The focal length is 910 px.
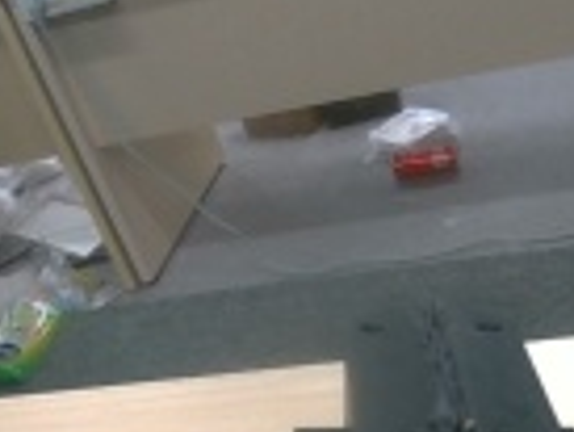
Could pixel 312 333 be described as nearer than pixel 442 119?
Yes

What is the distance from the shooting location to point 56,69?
1765 mm

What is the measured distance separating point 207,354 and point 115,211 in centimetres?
39.8

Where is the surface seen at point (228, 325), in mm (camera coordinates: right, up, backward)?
(-112, -215, -1772)

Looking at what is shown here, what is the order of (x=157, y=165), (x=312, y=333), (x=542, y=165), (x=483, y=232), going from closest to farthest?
1. (x=312, y=333)
2. (x=483, y=232)
3. (x=542, y=165)
4. (x=157, y=165)

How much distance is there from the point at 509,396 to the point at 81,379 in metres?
1.756

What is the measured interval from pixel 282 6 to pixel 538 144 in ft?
2.389

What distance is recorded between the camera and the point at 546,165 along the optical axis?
1.931 m

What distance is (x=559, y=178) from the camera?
6.146ft

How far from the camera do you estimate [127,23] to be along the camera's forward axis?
168.2 centimetres

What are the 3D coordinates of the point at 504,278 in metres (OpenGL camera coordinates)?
(0.394, -0.115, -1.622)

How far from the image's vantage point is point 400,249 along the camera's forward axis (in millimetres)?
1813

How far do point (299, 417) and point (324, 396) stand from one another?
1.9cm

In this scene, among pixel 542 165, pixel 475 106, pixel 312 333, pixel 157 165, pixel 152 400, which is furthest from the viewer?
pixel 475 106

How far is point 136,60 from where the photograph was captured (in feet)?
5.650

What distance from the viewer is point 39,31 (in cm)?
172.5

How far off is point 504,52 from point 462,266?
0.395 meters

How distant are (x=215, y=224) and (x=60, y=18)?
2.066ft

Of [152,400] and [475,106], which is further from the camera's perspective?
[475,106]

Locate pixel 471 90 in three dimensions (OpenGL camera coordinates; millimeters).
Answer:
(480, 320, -2384)

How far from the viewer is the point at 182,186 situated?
2188mm

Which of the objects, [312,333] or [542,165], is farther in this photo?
[542,165]

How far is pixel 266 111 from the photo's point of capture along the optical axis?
172.3 centimetres
